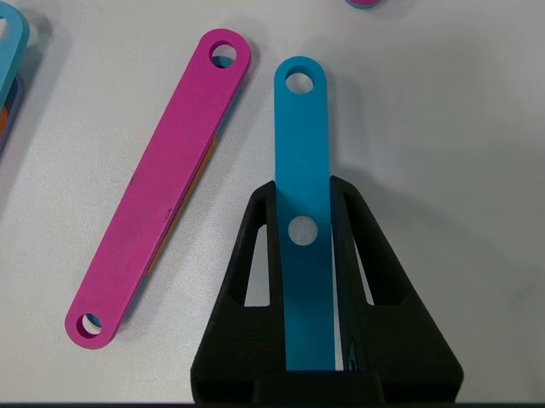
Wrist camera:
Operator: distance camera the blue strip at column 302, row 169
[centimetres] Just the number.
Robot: 12.6
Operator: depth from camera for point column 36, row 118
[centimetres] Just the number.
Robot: 14.8
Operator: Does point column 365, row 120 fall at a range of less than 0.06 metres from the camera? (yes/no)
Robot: No
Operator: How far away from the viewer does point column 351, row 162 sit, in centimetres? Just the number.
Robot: 14.0
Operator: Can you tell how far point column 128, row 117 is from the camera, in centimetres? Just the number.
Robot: 14.6
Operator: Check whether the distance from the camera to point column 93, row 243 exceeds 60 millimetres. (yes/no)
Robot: Yes
